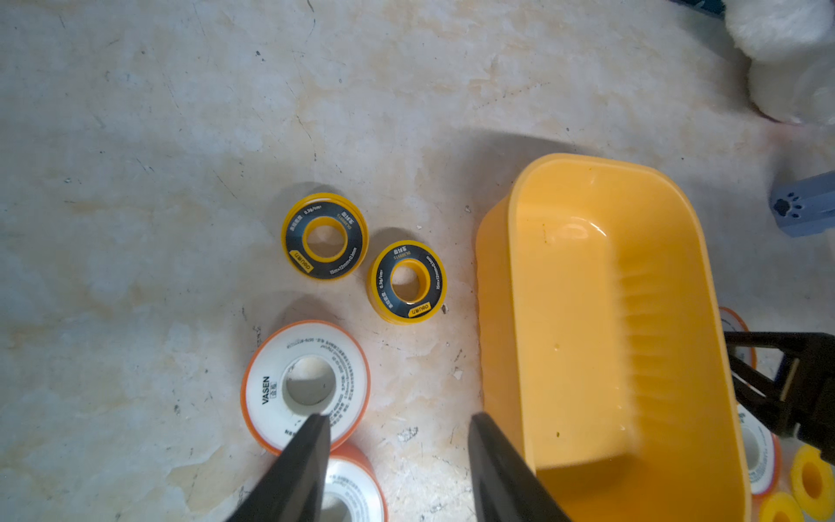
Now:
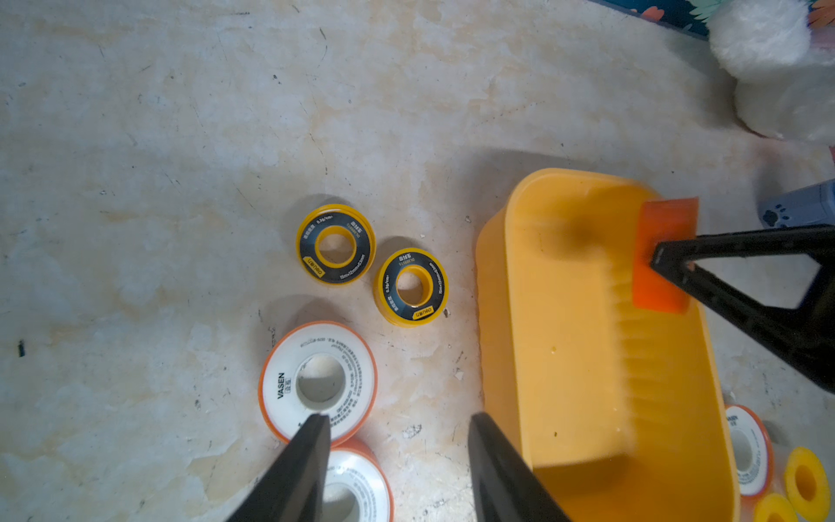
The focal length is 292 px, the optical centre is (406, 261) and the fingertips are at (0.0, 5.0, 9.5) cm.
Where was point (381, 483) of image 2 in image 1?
[374, 491]
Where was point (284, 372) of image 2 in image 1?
[269, 375]
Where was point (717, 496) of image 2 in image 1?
[726, 495]
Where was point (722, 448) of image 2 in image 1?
[732, 445]
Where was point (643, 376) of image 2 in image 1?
[649, 373]
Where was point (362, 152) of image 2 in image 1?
[354, 136]
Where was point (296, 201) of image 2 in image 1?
[282, 190]
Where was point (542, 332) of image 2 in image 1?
[545, 328]
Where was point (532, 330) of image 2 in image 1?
[535, 327]
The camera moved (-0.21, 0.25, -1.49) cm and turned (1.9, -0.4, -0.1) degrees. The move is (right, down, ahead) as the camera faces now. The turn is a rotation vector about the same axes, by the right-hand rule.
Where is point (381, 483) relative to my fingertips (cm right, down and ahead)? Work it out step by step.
Match in image 1: (374, 491)
Lens distortion: small
Corrected for the turn = (374, 491) rotated by (-1.9, 0.4, 0.1) degrees = (375, 507)
Shift in y = 507 - 483 = 24 px
Pixels from centre = 507 - 261 = 246 px
Depth = (focal length * move down - pixels from centre * move ahead) / shift = (292 * 0.25 - 246 * (-1.49)) / 24 = (73 - (-366.54)) / 24 = 439.54 / 24 = 18.3 cm
Right of the camera ~ -1.5 cm
Down from the camera ~ 13.1 cm
From the fingertips = (right, down, depth) - fingertips = (-1.5, 13.1, 18.3) - (0.0, 5.0, 9.5) = (-1.5, 8.1, 8.8) cm
Between the fingers? no
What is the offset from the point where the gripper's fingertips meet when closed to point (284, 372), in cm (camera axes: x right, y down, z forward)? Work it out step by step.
Match in image 1: (269, 375)
Lens distortion: small
Corrected for the turn = (269, 375) rotated by (-1.9, 0.4, 0.1) degrees = (269, 386)
Shift in x = 269 - 284 = -15 px
Pixels from centre = 269 - 406 = -137 px
Depth = (focal length * move right - pixels from centre * move ahead) / shift = (292 * (-0.21) - (-137) * (-1.49)) / (-15) = (-61.32 - 204.13) / (-15) = -265.45 / (-15) = 17.7 cm
Right of the camera ~ -7.4 cm
Down from the camera ~ 6.3 cm
From the fingertips = (right, down, depth) - fingertips = (-7.4, 6.3, 17.7) - (0.0, 5.0, 9.5) = (-7.4, 1.3, 8.2) cm
Between the fingers? no
